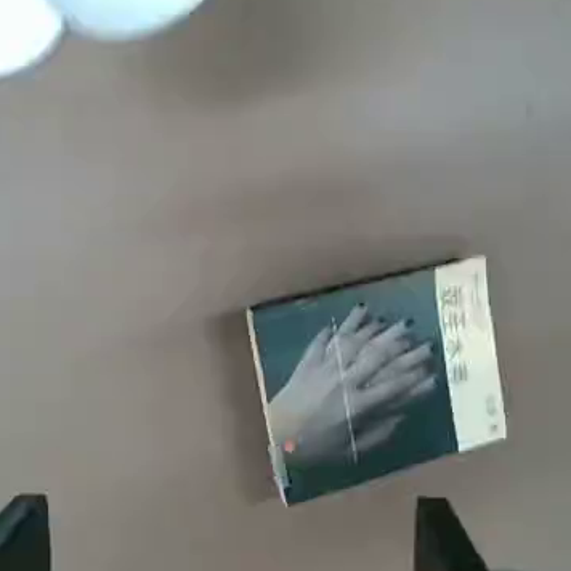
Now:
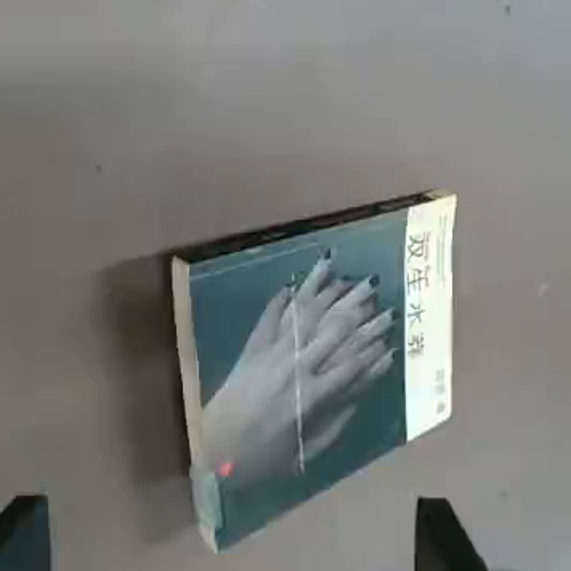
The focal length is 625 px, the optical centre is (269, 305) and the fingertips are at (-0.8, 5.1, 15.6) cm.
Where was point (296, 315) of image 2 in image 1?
[338, 346]
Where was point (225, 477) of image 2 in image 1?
[289, 452]
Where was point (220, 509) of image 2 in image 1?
[286, 474]
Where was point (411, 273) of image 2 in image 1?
[446, 317]
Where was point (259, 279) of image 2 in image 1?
[310, 321]
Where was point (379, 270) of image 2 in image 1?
[413, 315]
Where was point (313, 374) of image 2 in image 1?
[358, 389]
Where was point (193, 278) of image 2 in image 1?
[256, 319]
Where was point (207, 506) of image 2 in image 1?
[278, 470]
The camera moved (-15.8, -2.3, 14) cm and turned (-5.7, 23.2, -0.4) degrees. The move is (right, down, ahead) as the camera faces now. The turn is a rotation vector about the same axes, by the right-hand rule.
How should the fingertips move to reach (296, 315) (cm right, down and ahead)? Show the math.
Match in image 1: (338, 346)
Lens distortion: small
Without the rotation = (338, 346) rotated by (5.7, -23.2, 0.4) degrees = (79, 283)
Parallax in x = 79 - 296 = -217 px
Pixels from centre = 79 - 269 = -190 px
Depth = (focal length × move right - pixels from centre × move ahead) / parallax = (625 × (-15.8) - (-190) × 14) / (-217) = (-9875 - (-2660)) / (-217) = -7215 / (-217) = 33.2 cm
Right of the camera = (x - centre x) × depth / focal length = (296 - 269) × 33.2 / 625 = 1.4 cm
Down from the camera = (y - centre y) × depth / focal length = (315 - 305) × 33.2 / 625 = 0.5 cm
From the fingertips = (right, down, depth) - fingertips = (1.4, 0.5, 33.2) - (-0.8, 5.1, 15.6) = (2.2, -4.6, 17.6) cm
Would the fingertips close on that exact spot? no
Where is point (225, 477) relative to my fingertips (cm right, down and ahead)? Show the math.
Match in image 1: (289, 452)
Lens distortion: small
Without the rotation = (289, 452) rotated by (5.7, -23.2, 0.4) degrees = (26, 394)
Parallax in x = 26 - 225 = -199 px
Pixels from centre = 26 - 269 = -243 px
Depth = (focal length × move right - pixels from centre × move ahead) / parallax = (625 × (-15.8) - (-243) × 14) / (-199) = (-9875 - (-3402)) / (-199) = -6473 / (-199) = 32.5 cm
Right of the camera = (x - centre x) × depth / focal length = (225 - 269) × 32.5 / 625 = -2.3 cm
Down from the camera = (y - centre y) × depth / focal length = (477 - 305) × 32.5 / 625 = 8.9 cm
From the fingertips = (right, down, depth) - fingertips = (-2.3, 8.9, 32.5) - (-0.8, 5.1, 15.6) = (-1.5, 3.8, 16.9) cm
Would the fingertips close on that exact spot? no
